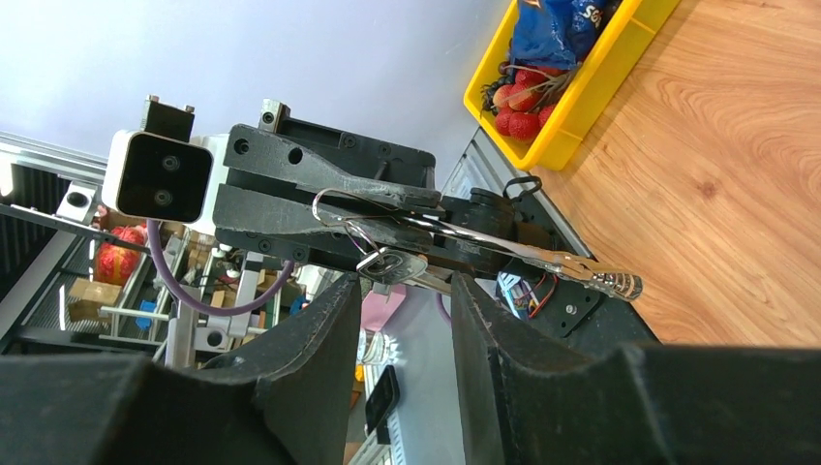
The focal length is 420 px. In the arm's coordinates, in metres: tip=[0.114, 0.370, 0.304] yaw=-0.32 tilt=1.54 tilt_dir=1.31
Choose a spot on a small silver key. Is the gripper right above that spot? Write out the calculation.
Small silver key: pixel (388, 266)
Spot straight below the gripper: (818, 387)
Offset right in the picture ~ -0.041 m
Offset up in the picture ~ 0.033 m
Picture right, in the arm's axes = (cos(yaw), sin(yaw)) = (cos(-0.32), sin(-0.32)) = (0.949, -0.315)
Picture up, in the arm's axes = (-sin(yaw), cos(yaw)) = (0.315, 0.949)
Move = offset right * picture right + offset up * picture up = -0.041 * (0.949, -0.315) + 0.033 * (0.315, 0.949) = (-0.029, 0.044) m
Target = tip + move = (0.114, 0.370) + (-0.029, 0.044) = (0.085, 0.414) m
Distance to move = sqrt((-0.029)**2 + 0.044**2) = 0.053 m
Lined up (within 0.02 m)? 0.053 >= 0.02, so no
